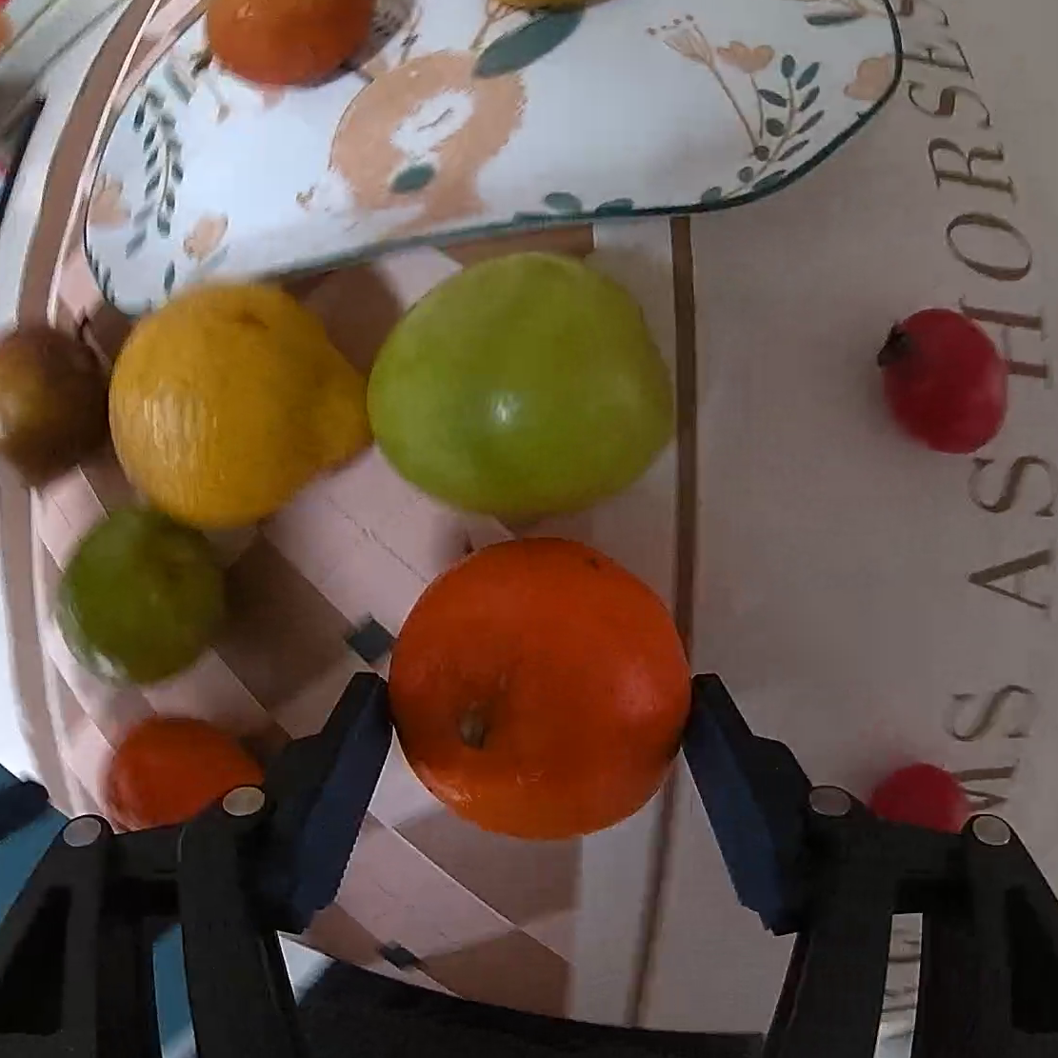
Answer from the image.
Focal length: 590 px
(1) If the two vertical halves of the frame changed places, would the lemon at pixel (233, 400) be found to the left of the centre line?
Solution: no
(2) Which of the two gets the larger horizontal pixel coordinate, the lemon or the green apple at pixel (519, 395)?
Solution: the green apple
